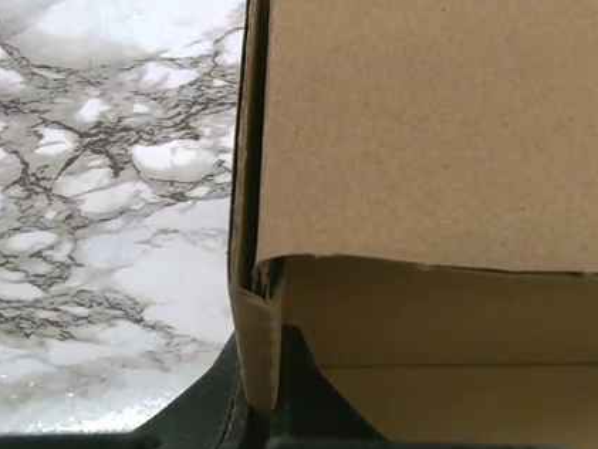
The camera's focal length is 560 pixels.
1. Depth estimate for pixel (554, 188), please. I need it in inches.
3 inches
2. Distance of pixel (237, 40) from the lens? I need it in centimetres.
30 centimetres
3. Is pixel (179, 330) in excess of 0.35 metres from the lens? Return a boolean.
False
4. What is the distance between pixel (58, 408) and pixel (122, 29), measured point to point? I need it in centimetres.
19 centimetres
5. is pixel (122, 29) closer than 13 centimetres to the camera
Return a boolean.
False
